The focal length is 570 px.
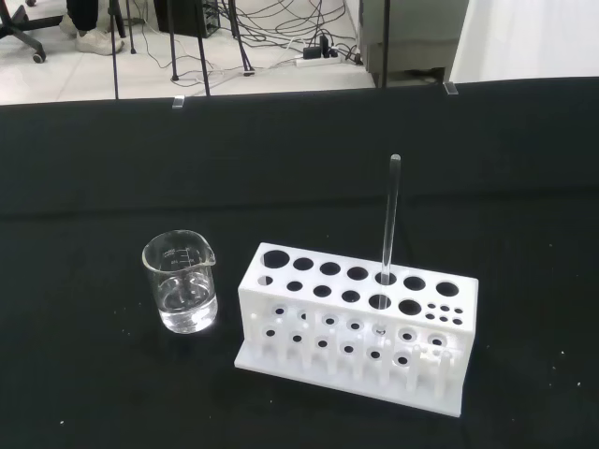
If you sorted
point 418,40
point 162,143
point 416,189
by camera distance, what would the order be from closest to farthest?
point 416,189, point 162,143, point 418,40

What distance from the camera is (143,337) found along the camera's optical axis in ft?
2.073

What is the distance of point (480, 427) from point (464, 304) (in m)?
0.117

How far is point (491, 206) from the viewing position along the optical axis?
79.1 cm

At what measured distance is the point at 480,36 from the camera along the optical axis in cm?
173.6

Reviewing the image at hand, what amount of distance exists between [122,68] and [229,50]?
53.5 cm

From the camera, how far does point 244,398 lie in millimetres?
571

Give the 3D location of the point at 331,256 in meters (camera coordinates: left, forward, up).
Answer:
(-0.031, 0.596, -0.033)

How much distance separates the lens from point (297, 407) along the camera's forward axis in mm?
561

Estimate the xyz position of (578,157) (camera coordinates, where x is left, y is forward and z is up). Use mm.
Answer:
(-420, 877, 103)

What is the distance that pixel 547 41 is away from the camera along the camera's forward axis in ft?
4.674

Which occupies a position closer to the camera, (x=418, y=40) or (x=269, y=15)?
(x=418, y=40)

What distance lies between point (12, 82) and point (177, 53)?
784mm

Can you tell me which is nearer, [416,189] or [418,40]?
[416,189]

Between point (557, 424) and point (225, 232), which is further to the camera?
point (225, 232)

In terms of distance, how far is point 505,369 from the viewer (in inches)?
23.20

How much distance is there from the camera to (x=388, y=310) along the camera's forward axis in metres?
0.535

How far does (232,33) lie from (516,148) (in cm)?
240.9

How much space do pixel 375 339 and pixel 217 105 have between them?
0.613 m

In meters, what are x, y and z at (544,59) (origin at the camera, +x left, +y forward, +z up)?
(-0.606, 1.445, 0.417)

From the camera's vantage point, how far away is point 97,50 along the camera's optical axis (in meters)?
2.917

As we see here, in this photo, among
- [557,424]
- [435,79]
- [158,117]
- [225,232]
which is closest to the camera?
[557,424]

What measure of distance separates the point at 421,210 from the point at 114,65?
84.38 inches
